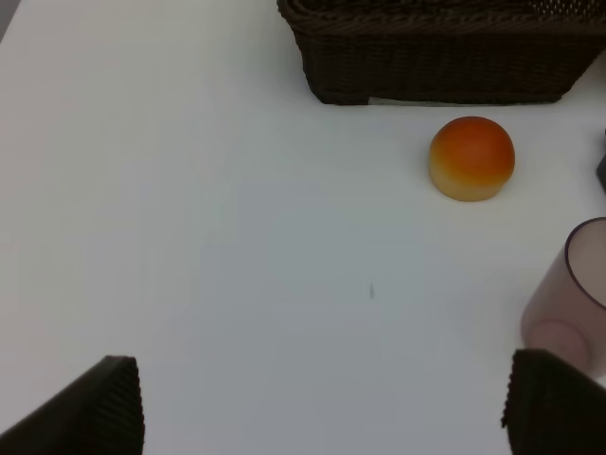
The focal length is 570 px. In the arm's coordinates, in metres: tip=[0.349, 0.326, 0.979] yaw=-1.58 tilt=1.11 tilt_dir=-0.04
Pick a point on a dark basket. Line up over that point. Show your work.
Dark basket: at (445, 66)
Going straight down, the gripper lands: below the picture
Offset right in the picture ~ 0.123 m
Offset up in the picture ~ 0.352 m
Picture right, in the arm's axes = (cos(yaw), sin(yaw)) = (cos(-1.58), sin(-1.58)) = (-0.009, -1.000)
Picture up, in the arm's axes = (-sin(yaw), cos(yaw)) = (1.000, -0.009)
Move = offset right * picture right + offset up * picture up = 0.123 * (-0.009, -1.000) + 0.352 * (1.000, -0.009) = (0.351, -0.126) m
Target = tip + move = (0.349, 0.326) + (0.351, -0.126) = (0.700, 0.200) m
Length of the move = sqrt(0.351**2 + (-0.126)**2) = 0.373 m
Lined up before moving (within 0.02 m)? 0.373 >= 0.02, so no
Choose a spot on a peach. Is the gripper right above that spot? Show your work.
Peach: at (472, 157)
Going straight down, the gripper lands: below the picture
Offset right in the picture ~ 0.137 m
Offset up in the picture ~ 0.269 m
Picture right, in the arm's axes = (cos(yaw), sin(yaw)) = (cos(-1.58), sin(-1.58)) = (-0.009, -1.000)
Picture up, in the arm's axes = (-sin(yaw), cos(yaw)) = (1.000, -0.009)
Move = offset right * picture right + offset up * picture up = 0.137 * (-0.009, -1.000) + 0.269 * (1.000, -0.009) = (0.268, -0.139) m
Target = tip + move = (0.349, 0.326) + (0.268, -0.139) = (0.617, 0.187) m
Length of the move = sqrt(0.268**2 + (-0.139)**2) = 0.302 m
Lined up (within 0.02 m)? 0.302 >= 0.02, so no
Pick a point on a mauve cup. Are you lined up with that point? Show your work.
Mauve cup: at (573, 289)
Going straight down, the gripper lands: below the picture
Offset right in the picture ~ 0.147 m
Offset up in the picture ~ 0.116 m
Picture right, in the arm's axes = (cos(yaw), sin(yaw)) = (cos(-1.58), sin(-1.58)) = (-0.009, -1.000)
Picture up, in the arm's axes = (-sin(yaw), cos(yaw)) = (1.000, -0.009)
Move = offset right * picture right + offset up * picture up = 0.147 * (-0.009, -1.000) + 0.116 * (1.000, -0.009) = (0.115, -0.148) m
Target = tip + move = (0.349, 0.326) + (0.115, -0.148) = (0.464, 0.178) m
Length of the move = sqrt(0.115**2 + (-0.148)**2) = 0.187 m
Lined up (within 0.02 m)? 0.187 >= 0.02, so no
